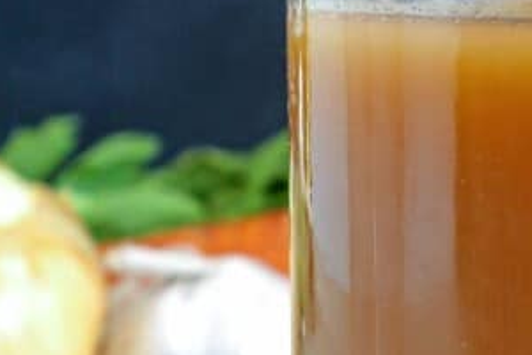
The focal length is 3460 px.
### The orange carrot @ (234, 238) and the garlic bulb @ (195, 354): distance in cm?
about 11.5 cm

### camera to the garlic bulb @ (195, 354) distance pls
I need it in cm.
about 78.2 cm

### distance camera the orange carrot @ (234, 238)
I need it in cm.
about 89.5 cm

